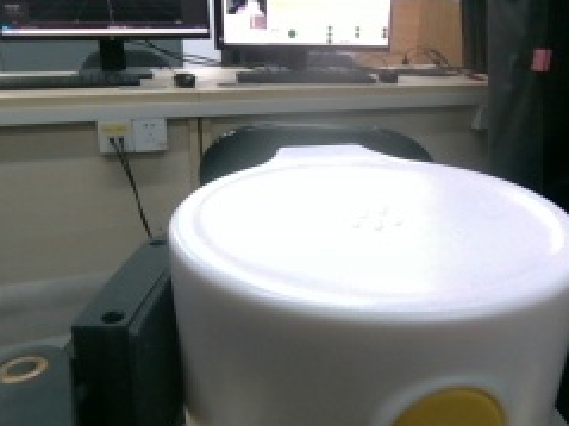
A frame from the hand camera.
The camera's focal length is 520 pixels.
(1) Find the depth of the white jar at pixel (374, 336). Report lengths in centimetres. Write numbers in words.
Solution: Six centimetres
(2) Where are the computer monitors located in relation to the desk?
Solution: The monitors are standing on the desk.
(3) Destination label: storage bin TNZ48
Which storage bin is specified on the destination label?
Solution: TNZ48
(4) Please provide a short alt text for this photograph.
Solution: A close view of a white cylindrical object with a yellow spot, with a desk and two monitors in the background.
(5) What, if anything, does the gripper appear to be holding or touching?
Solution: A dark gripper part appears right beside the large white cylindrical object, but whether it is gripping it is not clear.
